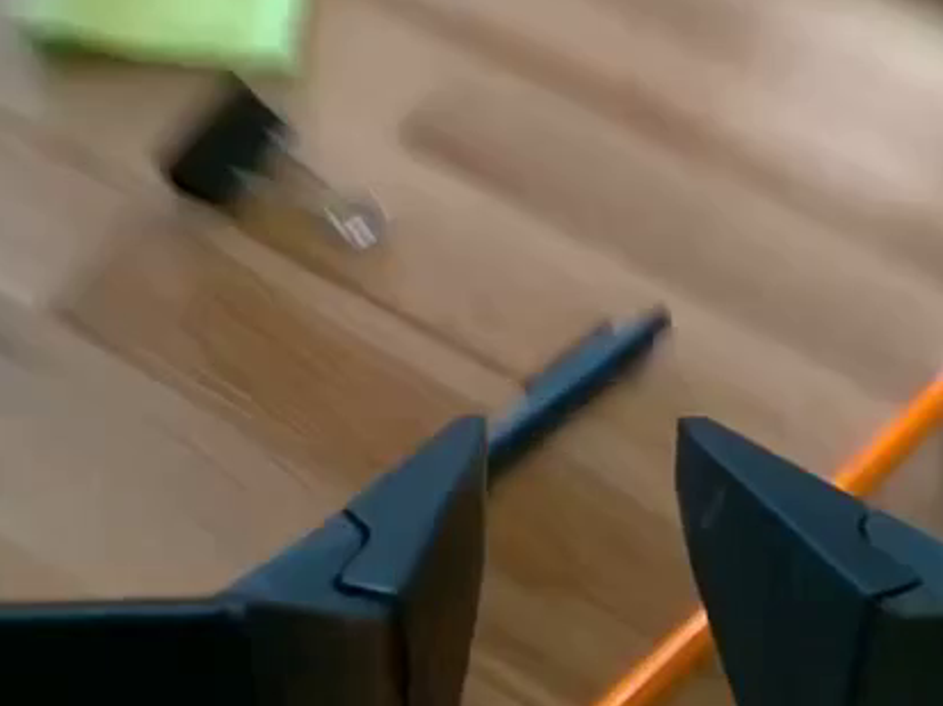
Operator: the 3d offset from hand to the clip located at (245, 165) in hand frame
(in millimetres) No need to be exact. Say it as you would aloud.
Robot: Left ninety millimetres, up twenty-two millimetres, forward one hundred eighteen millimetres
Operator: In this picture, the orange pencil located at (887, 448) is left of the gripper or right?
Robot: Right
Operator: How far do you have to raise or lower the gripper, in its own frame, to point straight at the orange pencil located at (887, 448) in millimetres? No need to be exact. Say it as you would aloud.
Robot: Down forty-eight millimetres
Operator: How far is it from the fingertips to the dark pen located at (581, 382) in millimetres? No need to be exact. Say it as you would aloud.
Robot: Eighty-nine millimetres
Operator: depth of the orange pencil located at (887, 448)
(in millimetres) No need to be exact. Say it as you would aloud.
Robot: Two hundred millimetres
